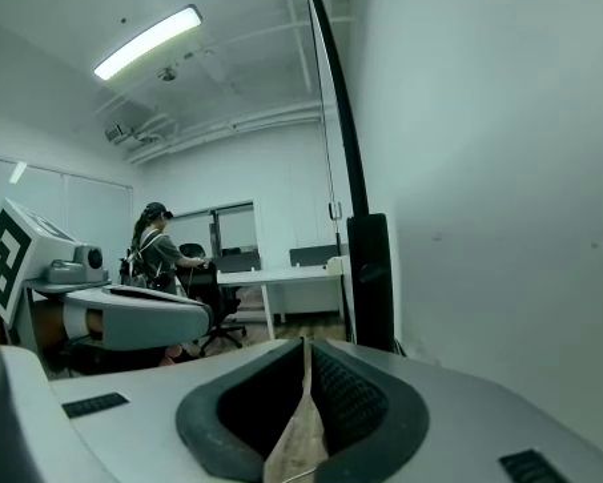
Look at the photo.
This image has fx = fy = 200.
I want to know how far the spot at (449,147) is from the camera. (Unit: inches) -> Roughly 25 inches from the viewpoint.
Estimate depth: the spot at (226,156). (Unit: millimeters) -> About 2920 millimeters from the camera.
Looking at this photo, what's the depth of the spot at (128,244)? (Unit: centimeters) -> It's roughly 291 centimeters from the lens.
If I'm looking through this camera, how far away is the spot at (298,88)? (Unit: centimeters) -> The camera is 255 centimeters from the spot at (298,88).
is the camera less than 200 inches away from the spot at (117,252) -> Yep
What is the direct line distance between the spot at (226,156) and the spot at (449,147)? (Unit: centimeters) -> Best guess: 304 centimeters.
